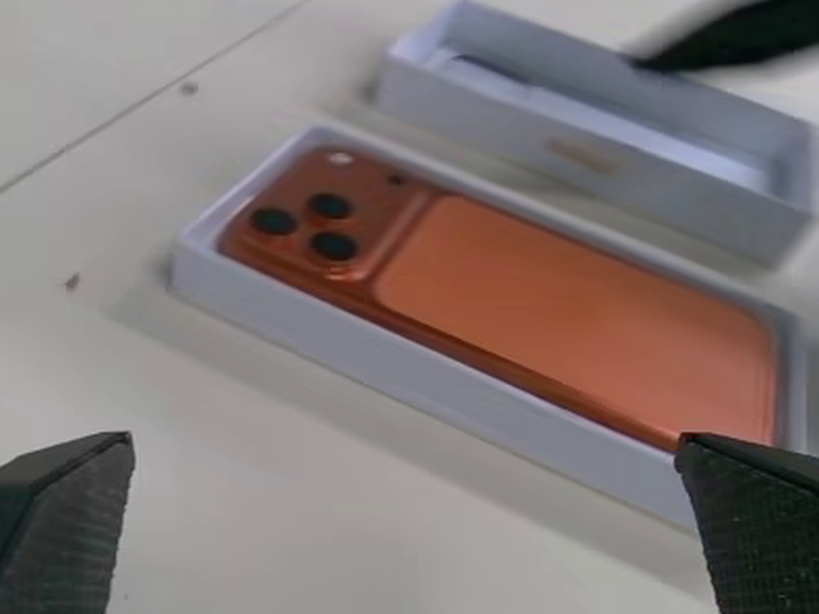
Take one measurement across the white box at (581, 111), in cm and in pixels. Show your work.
Actual size ≈ 18.5 cm
Edge pixels: (401, 39), (816, 205)
Apparent size = √((816 - 401)² + (205 - 39)²) = 447 px
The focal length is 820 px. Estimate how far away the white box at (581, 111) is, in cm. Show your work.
Depth = focal length × actual size / apparent size = 820 × 18.5 / 447 = 33.9 cm
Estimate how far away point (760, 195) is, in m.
0.310
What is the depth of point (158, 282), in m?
0.243
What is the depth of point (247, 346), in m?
0.232
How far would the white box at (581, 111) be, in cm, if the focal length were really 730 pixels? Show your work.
Depth = focal length × actual size / apparent size = 730 × 18.5 / 447 = 30.2 cm
